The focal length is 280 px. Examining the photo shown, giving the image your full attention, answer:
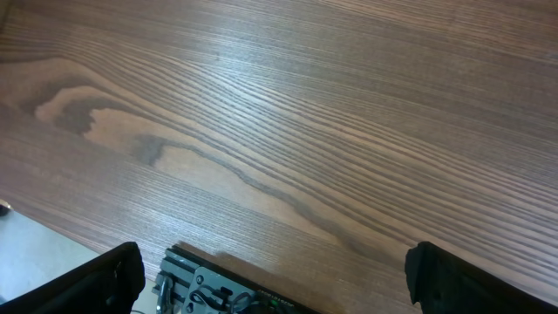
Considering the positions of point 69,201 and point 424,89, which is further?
point 69,201

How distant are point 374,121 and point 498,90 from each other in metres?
0.136

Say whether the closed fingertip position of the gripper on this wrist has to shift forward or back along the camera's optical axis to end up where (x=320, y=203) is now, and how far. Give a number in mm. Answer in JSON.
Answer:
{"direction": "forward", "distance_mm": 244}

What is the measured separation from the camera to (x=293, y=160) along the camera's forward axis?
1.142ft

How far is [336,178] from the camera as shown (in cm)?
33.7

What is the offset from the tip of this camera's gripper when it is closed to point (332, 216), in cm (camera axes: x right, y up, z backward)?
(6.4, -3.6, -24.0)

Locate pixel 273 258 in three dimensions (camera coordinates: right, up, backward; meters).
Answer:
(-0.008, -0.123, -0.346)

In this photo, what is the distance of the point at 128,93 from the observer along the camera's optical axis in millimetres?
396

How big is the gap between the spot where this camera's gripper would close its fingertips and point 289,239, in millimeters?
257

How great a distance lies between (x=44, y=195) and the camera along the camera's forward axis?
41.4 cm

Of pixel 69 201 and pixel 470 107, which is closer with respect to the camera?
pixel 470 107

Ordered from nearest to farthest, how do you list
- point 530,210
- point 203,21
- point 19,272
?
point 530,210 < point 203,21 < point 19,272

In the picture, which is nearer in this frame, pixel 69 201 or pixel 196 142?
pixel 196 142

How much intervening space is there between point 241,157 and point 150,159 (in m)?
0.130

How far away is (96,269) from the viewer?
0.074 meters

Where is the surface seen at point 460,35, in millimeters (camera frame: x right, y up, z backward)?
(207, 140, -321)

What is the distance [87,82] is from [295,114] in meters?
0.312

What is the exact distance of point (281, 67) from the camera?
35.8cm

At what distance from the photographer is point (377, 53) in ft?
1.105

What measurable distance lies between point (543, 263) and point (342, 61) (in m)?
0.307

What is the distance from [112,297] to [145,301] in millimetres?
349

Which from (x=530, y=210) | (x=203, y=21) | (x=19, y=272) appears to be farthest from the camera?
(x=19, y=272)

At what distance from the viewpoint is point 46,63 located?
426 mm

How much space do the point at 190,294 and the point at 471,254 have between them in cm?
32.0

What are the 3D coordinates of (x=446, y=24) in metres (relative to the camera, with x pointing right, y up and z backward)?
(0.193, 0.153, -0.324)

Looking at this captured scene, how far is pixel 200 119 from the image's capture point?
374mm

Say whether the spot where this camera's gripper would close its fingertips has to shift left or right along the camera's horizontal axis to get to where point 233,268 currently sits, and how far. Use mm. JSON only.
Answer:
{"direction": "left", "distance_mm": 57}
